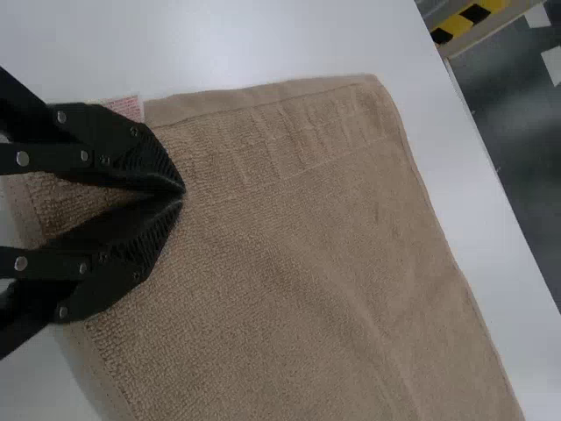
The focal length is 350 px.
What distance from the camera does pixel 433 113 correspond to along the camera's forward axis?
37.6 cm

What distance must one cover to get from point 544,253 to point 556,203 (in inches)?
28.87

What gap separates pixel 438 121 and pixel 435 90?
0.038 m

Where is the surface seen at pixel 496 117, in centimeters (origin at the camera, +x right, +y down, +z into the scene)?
(172.6, -71.1, 271.7)

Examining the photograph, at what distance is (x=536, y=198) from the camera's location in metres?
2.855

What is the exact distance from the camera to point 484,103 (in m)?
2.639

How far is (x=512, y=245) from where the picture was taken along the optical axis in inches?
16.41

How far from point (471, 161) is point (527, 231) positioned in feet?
9.066

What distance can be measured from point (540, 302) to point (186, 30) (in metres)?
0.497

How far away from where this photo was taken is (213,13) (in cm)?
24.2

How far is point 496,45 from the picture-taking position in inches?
123.22

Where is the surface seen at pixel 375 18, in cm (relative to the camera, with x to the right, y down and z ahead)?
(9.9, -19.5, 35.4)

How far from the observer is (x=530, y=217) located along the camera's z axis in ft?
8.873

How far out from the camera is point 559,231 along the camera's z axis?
3.037 metres

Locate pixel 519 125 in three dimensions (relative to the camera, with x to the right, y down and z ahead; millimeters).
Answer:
(2105, -715, 2995)

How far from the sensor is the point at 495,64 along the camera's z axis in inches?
117.94
